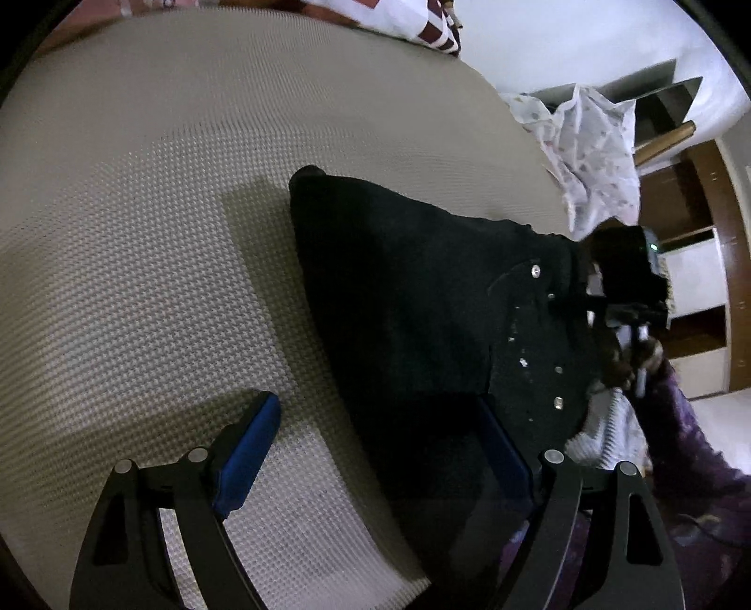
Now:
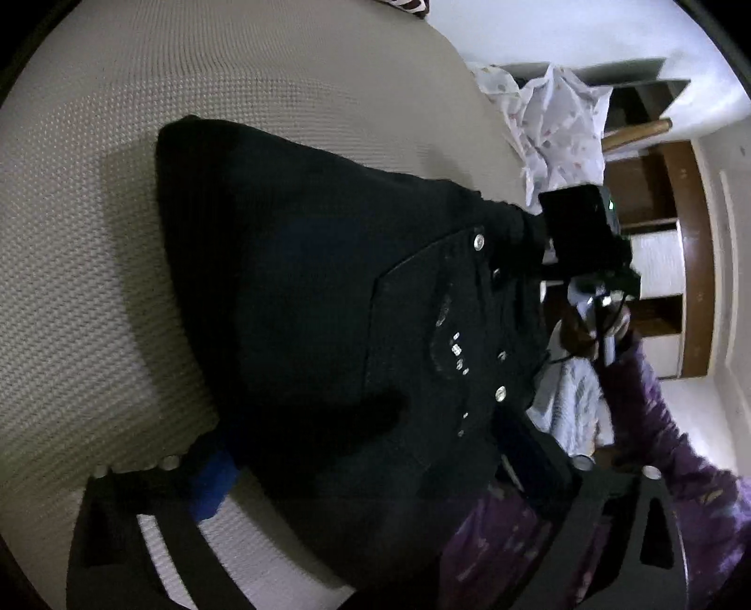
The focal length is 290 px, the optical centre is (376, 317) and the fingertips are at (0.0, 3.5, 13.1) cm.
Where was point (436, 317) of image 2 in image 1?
[508, 334]
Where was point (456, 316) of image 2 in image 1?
[522, 334]
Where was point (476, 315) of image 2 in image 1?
[537, 334]
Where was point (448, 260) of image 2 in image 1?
[515, 287]
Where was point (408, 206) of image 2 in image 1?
[486, 246]
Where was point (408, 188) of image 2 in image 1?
[484, 231]
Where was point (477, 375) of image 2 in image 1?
[540, 385]
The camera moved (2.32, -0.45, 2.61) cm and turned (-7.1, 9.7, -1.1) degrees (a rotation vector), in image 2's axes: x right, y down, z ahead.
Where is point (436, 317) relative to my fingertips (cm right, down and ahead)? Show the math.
Same point in image 1: (508, 334)
Lens distortion: too large to triangulate
Estimated depth ≈ 15.0 cm
Right of the camera = (x - centre x) * depth / focal length = (436 - 376) * 15.0 / 290 = 3.1 cm
Down from the camera = (y - centre y) * depth / focal length = (317 - 317) * 15.0 / 290 = 0.0 cm
From the fingertips = (right, down, depth) - fingertips = (3.1, 0.0, 15.0) - (0.0, 3.5, 13.1) = (3.1, -3.5, 1.9) cm
Between the fingers? no
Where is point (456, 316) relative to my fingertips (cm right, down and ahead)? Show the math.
Same point in image 1: (522, 334)
Lens distortion: too large to triangulate
Estimated depth ≈ 16.2 cm
Right of the camera = (x - centre x) * depth / focal length = (456 - 376) * 16.2 / 290 = 4.5 cm
Down from the camera = (y - centre y) * depth / focal length = (316 - 317) * 16.2 / 290 = -0.1 cm
From the fingertips = (right, down, depth) - fingertips = (4.5, -0.1, 16.2) - (0.0, 3.5, 13.1) = (4.5, -3.6, 3.1) cm
Between the fingers? no
